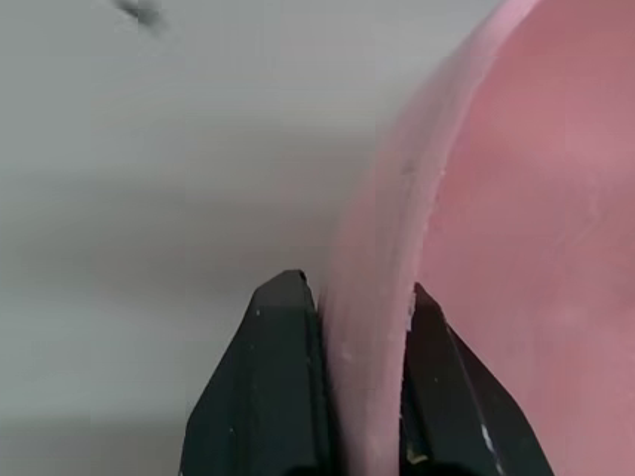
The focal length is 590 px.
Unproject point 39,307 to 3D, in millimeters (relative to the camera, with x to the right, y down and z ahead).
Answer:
(-52, 13, 106)

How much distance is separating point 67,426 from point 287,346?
57 mm

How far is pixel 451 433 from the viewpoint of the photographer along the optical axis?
0.062m

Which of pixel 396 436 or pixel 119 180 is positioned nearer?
pixel 396 436

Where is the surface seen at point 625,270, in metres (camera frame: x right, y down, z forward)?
(0.072, 0.008, 0.142)

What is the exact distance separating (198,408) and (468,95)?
45mm

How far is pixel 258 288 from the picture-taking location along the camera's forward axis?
80 mm

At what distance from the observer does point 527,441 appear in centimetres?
6.4

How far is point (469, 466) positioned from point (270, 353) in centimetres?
2.4

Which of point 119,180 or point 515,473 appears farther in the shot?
point 119,180

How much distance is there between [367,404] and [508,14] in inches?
1.80

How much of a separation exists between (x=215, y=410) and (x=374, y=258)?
0.079ft

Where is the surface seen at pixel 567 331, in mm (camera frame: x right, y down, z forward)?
(58, 22, 140)

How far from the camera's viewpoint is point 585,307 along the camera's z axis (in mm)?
141

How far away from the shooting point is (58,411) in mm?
103

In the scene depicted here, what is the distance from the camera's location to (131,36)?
125 mm

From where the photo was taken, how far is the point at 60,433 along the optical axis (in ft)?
0.333

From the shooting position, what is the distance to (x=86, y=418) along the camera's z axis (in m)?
0.104

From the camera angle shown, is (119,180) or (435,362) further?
(119,180)

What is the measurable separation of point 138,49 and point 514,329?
0.103 metres

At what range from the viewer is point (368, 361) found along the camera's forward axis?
0.062 m
